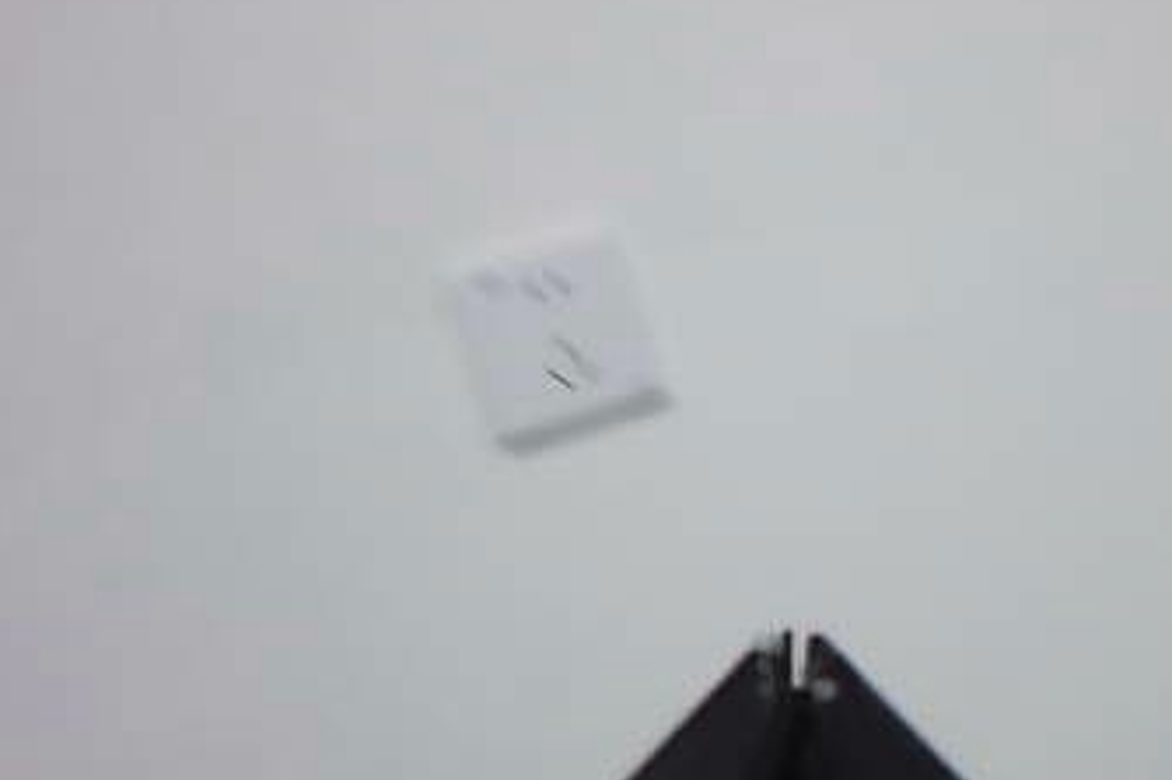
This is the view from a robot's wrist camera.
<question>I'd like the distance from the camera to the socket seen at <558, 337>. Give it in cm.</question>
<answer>76 cm.</answer>
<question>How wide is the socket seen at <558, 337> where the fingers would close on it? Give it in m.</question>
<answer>0.09 m.</answer>
